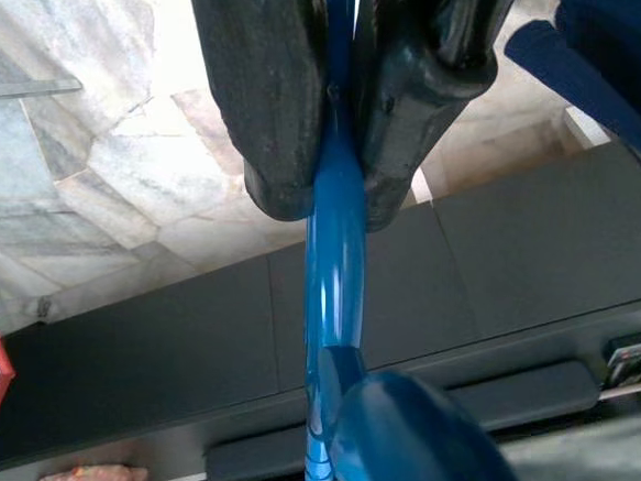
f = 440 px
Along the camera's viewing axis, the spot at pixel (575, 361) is 804 mm out.
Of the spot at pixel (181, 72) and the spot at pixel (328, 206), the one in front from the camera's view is the spot at pixel (328, 206).
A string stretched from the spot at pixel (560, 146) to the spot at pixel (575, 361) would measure 597 mm.
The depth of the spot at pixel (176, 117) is 961 mm.
